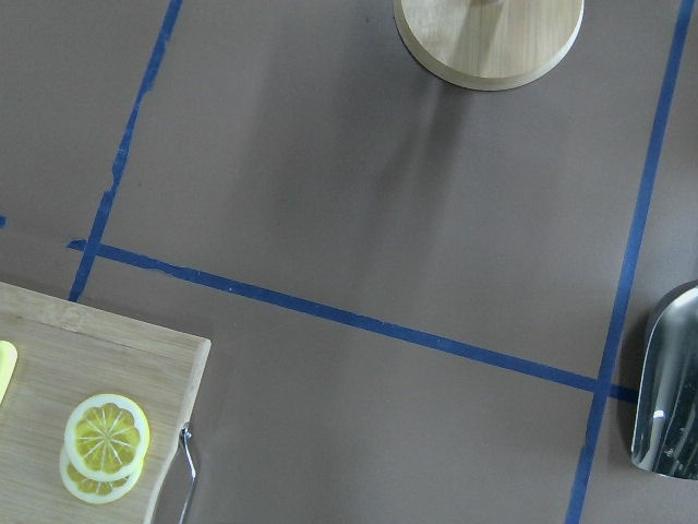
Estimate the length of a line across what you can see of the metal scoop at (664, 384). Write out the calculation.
Physical size ≈ 12.9 cm
Endpoints: (664, 297), (664, 475)
Apparent size = 475 - 297 = 178 px
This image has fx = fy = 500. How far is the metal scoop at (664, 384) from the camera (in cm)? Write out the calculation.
Distance from the camera = focal length · physical size / apparent size = 500 · 12.9 / 178 = 36.2 cm
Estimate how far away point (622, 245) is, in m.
0.388
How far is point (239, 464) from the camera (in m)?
0.369
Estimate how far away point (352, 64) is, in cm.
40.5
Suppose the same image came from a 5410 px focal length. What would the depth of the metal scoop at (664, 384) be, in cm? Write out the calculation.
Distance from the camera = focal length · physical size / apparent size = 5410 · 12.9 / 178 = 392.1 cm
